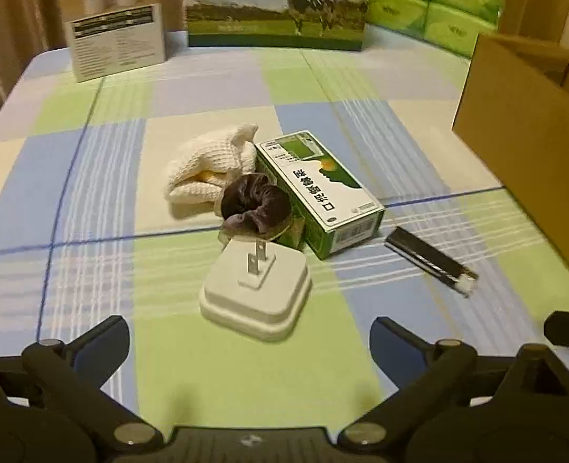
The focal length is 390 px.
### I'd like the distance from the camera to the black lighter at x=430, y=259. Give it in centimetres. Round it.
29

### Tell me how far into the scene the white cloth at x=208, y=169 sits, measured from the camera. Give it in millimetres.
298

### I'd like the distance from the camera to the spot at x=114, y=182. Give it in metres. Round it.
0.34

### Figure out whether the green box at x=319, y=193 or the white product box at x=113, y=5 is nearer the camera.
green box

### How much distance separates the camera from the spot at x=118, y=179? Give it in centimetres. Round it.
34

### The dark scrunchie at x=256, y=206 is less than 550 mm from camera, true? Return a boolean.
True

